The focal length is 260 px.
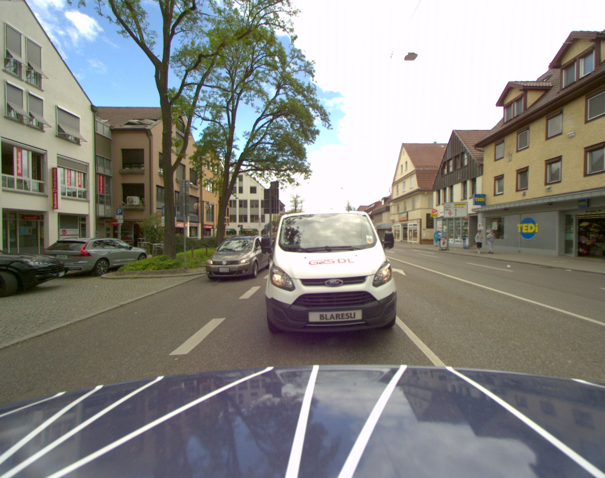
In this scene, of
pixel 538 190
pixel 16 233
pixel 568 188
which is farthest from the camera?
pixel 16 233

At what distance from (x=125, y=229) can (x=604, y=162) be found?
142 feet

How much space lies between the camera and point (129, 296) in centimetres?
792

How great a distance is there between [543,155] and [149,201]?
101 feet

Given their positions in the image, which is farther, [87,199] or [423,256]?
[87,199]

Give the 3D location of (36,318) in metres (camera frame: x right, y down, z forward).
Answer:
(-5.74, 1.73, 6.02)

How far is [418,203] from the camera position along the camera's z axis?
3378 centimetres

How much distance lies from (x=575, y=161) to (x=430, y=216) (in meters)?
20.3

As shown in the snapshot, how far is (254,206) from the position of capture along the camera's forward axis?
60.3 meters

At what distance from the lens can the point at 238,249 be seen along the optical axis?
12.1 meters

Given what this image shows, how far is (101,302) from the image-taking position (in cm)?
737

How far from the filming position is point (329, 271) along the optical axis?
11.4ft

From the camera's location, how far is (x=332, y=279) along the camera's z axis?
3.29 metres

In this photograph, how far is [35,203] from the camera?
57.4ft

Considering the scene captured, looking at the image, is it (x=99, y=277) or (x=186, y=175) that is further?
(x=186, y=175)

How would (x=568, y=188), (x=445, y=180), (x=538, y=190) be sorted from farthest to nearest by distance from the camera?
(x=445, y=180), (x=538, y=190), (x=568, y=188)

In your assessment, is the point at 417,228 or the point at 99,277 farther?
the point at 417,228

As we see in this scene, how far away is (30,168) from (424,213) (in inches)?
1445

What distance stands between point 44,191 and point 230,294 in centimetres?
1882

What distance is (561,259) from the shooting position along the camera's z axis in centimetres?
1318

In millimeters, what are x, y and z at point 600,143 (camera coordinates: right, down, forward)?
(14522, -4640, 11686)

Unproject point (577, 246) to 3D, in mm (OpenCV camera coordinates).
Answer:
(16048, 428, 14120)

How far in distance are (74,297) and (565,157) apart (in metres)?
22.8
